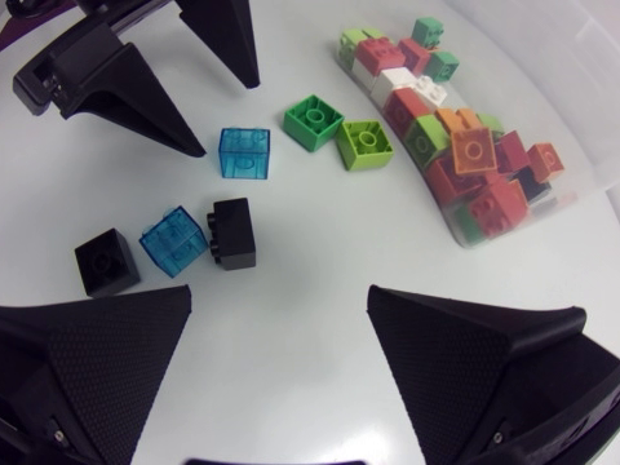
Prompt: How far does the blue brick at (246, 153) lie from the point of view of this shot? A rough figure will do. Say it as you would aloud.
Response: One hundred seventy-three millimetres.

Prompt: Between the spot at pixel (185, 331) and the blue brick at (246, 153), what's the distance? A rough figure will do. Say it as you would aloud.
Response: One hundred fourteen millimetres.

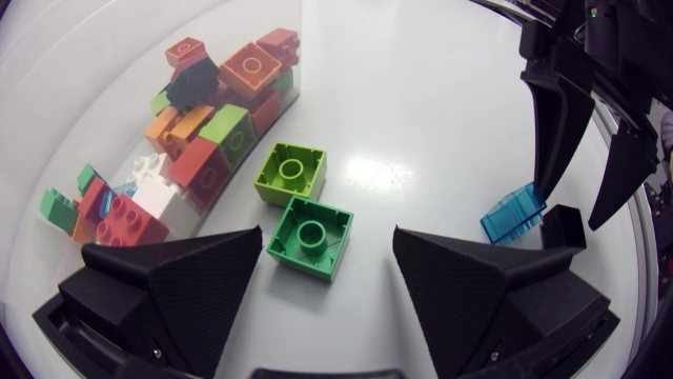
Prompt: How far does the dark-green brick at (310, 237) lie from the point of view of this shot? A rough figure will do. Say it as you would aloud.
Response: One hundred seventeen millimetres.

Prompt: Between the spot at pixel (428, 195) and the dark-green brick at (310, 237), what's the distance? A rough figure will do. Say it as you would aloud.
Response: Seventy-eight millimetres.

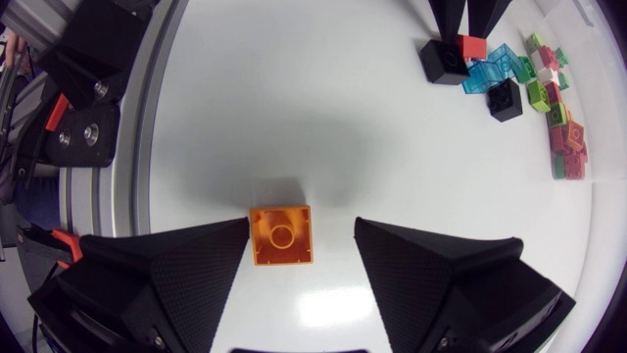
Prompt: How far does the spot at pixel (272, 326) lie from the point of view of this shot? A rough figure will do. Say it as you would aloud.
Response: One hundred twenty-five millimetres.

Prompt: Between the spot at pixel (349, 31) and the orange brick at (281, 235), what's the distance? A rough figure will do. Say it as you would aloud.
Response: One hundred fifty-seven millimetres.

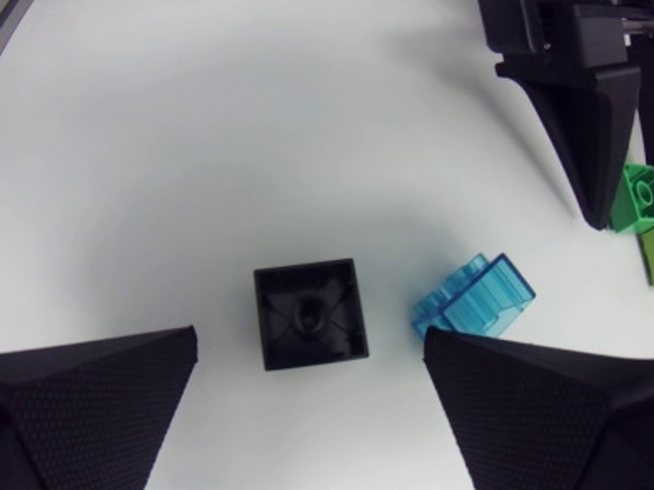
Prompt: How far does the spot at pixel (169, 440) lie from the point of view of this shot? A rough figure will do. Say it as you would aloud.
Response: One hundred seventeen millimetres.

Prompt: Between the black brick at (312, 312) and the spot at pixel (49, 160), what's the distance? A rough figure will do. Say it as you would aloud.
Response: One hundred fifty-three millimetres.

